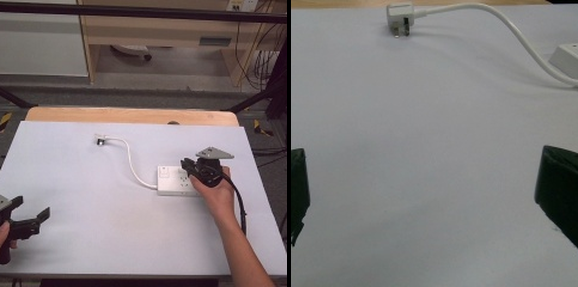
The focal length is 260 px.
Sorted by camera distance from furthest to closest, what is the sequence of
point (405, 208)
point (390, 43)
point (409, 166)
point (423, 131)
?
point (390, 43), point (423, 131), point (409, 166), point (405, 208)

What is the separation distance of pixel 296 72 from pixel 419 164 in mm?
157

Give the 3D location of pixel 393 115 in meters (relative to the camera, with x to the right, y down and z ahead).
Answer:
(-0.037, -0.025, 0.229)

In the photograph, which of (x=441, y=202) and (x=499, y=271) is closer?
(x=499, y=271)

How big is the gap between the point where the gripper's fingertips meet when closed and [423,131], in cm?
11.3

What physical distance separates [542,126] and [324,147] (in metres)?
0.21

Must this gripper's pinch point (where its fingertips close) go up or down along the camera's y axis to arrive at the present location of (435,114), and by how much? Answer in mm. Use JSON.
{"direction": "up", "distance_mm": 34}

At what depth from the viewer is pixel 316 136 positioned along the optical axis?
18.9 centimetres

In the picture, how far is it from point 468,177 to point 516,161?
0.163 feet

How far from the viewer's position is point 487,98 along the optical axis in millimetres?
283

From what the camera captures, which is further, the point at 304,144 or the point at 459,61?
the point at 459,61

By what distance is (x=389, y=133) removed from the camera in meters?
0.21

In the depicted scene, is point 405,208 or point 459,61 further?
point 459,61

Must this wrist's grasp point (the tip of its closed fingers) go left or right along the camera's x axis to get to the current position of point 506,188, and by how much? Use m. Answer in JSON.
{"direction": "right", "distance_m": 0.060}

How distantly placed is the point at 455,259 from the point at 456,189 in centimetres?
5.0

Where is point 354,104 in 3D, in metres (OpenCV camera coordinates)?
(-0.072, -0.035, 0.226)

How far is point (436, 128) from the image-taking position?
9.06 inches

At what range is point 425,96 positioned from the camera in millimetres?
261

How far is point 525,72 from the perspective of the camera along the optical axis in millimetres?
347

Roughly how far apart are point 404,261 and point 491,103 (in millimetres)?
188

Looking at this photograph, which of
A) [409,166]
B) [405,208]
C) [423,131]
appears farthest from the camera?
[423,131]

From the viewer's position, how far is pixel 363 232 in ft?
0.49

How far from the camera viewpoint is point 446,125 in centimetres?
23.7

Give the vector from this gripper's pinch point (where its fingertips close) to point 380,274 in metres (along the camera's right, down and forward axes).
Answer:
(-0.022, 0.064, 0.023)

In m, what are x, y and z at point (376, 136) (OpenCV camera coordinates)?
(-0.047, -0.005, 0.205)

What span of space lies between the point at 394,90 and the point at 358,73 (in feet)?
0.15

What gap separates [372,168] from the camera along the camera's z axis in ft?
0.60
